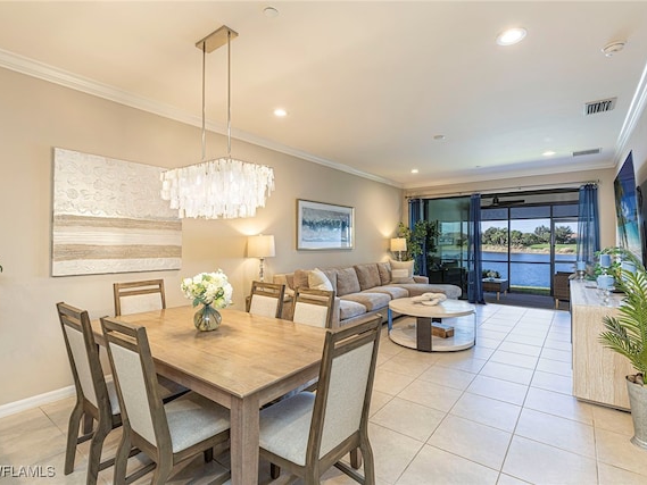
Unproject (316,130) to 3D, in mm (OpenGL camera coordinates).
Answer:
(-78, 1440, -4221)

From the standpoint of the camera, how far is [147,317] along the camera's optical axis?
2694mm

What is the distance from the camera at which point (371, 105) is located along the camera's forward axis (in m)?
3.44

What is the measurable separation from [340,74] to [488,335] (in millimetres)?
4043

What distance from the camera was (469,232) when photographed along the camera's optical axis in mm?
7111

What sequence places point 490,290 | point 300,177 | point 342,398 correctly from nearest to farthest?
point 342,398, point 300,177, point 490,290

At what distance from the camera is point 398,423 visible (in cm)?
247

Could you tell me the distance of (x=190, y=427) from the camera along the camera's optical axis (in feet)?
5.41

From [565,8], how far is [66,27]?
3.28 metres

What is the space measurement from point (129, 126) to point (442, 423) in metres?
3.90

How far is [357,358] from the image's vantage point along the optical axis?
60.5 inches

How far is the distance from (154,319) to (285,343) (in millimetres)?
1243

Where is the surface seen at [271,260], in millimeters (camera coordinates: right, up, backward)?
(-746, -264, -4815)

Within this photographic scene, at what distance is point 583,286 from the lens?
383 centimetres

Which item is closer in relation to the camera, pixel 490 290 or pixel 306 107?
pixel 306 107

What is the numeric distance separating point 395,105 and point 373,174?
11.3 ft

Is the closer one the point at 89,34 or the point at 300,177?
the point at 89,34

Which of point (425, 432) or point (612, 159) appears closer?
point (425, 432)

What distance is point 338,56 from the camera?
2.55 meters

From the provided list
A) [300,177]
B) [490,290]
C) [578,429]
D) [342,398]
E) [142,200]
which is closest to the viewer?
[342,398]

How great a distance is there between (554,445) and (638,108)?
11.2 feet

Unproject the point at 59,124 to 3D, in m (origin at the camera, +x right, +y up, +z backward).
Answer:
(-2.27, 1.02, -2.97)

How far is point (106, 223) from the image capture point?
319 centimetres
